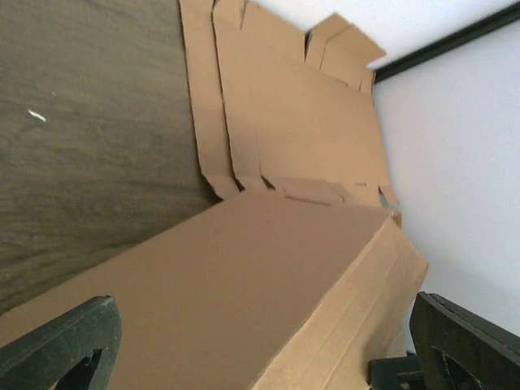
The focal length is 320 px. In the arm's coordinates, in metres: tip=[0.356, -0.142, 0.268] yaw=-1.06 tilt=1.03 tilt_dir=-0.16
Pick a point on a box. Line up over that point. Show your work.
Box: at (277, 290)
Going straight down, the gripper lands at: (60, 304)
Offset right in the image ≈ 0.078 m
Offset up in the image ≈ 0.008 m
Image right, in the arm's axes = (cos(yaw), sin(yaw)) = (cos(-1.06), sin(-1.06)) = (0.489, -0.872)
Image up, in the arm's axes = (-sin(yaw), cos(yaw)) = (0.872, 0.489)
Move = offset right * image right + offset up * image up = 0.078 * (0.489, -0.872) + 0.008 * (0.872, 0.489) = (0.045, -0.064) m
New position = tip + move = (0.356, -0.142) + (0.045, -0.064) = (0.401, -0.206) m
Length of the move = sqrt(0.045^2 + (-0.064)^2) = 0.078 m
Lined up before moving (within 0.02 m)? 0.078 >= 0.02, so no
